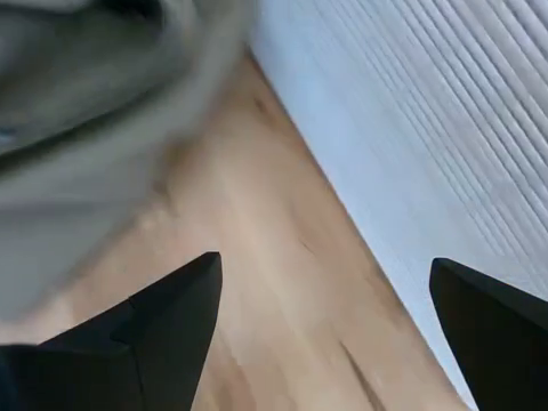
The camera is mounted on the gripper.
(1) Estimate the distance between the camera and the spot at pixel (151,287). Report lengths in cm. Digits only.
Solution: 8.2
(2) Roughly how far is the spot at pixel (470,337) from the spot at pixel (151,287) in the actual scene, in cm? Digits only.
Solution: 7.4
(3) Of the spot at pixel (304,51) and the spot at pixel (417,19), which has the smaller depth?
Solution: spot at pixel (417,19)
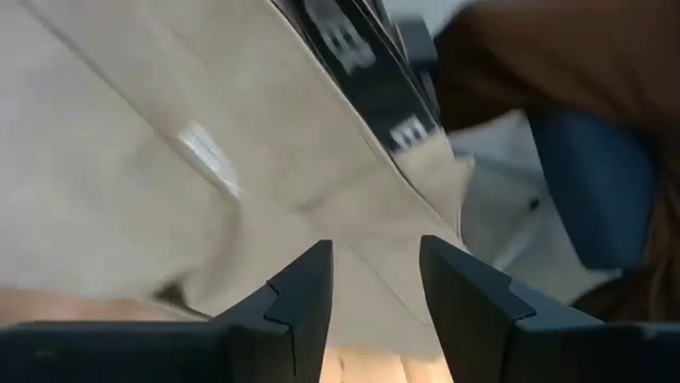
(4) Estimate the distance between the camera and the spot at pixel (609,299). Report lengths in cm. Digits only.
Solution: 51.7
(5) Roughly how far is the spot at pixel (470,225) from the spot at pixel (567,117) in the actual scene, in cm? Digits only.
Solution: 45.4
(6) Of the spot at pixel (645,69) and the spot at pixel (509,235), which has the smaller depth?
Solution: spot at pixel (645,69)
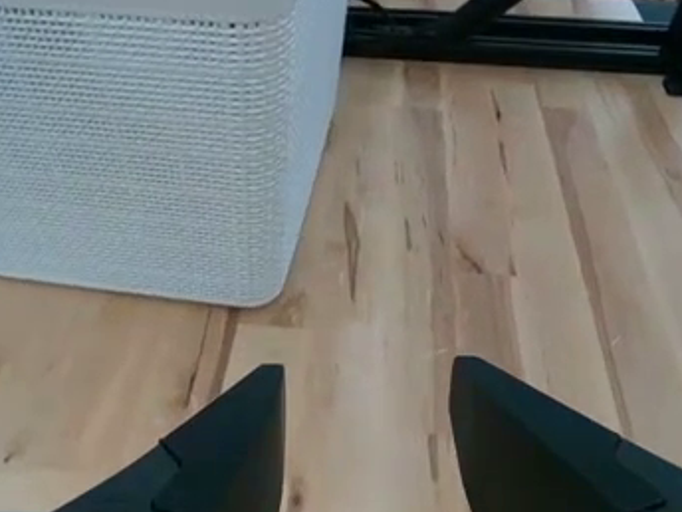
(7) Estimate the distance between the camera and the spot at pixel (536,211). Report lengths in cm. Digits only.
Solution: 49.0
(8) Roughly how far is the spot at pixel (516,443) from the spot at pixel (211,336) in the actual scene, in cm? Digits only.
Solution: 32.9
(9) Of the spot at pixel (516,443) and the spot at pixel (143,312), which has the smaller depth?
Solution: spot at pixel (516,443)
